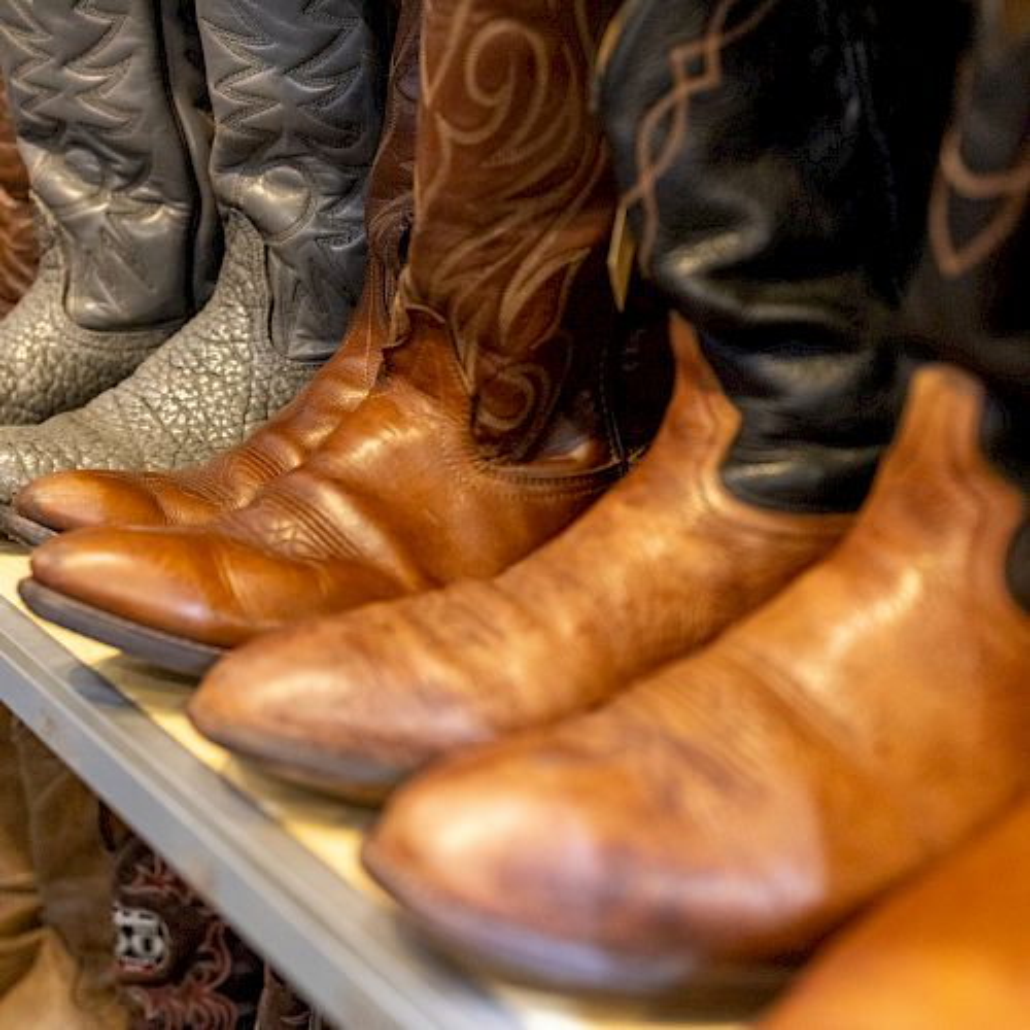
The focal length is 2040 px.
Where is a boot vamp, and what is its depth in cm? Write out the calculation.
Pixel: (221, 470)
Endpoints: (52, 528), (365, 388)
Span in the image = sqrt((365 - 52)**2 + (528 - 388)**2) = 343 px
Physical span ~ 13.3 cm
Depth = focal length * physical span / span in the image = 2040 * 13.3 / 343 = 79.1 cm
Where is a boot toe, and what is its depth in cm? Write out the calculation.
Pixel: (342, 701)
Endpoints: (190, 703), (483, 705)
Span in the image = sqrt((483 - 190)**2 + (705 - 703)**2) = 293 px
Physical span ~ 7.7 cm
Depth = focal length * physical span / span in the image = 2040 * 7.7 / 293 = 53.6 cm
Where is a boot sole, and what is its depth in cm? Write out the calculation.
Pixel: (571, 956)
Endpoints: (365, 866), (765, 1002)
Span in the image = sqrt((765 - 365)**2 + (1002 - 866)**2) = 422 px
Physical span ~ 9.7 cm
Depth = focal length * physical span / span in the image = 2040 * 9.7 / 422 = 46.9 cm
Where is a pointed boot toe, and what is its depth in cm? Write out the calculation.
Pixel: (569, 870)
Endpoints: (384, 816), (783, 965)
Span in the image = sqrt((783 - 384)**2 + (965 - 816)**2) = 426 px
Physical span ~ 9.8 cm
Depth = focal length * physical span / span in the image = 2040 * 9.8 / 426 = 46.9 cm
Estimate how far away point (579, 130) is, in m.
0.642
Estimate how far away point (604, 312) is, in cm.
67.1
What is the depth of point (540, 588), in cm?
57.3
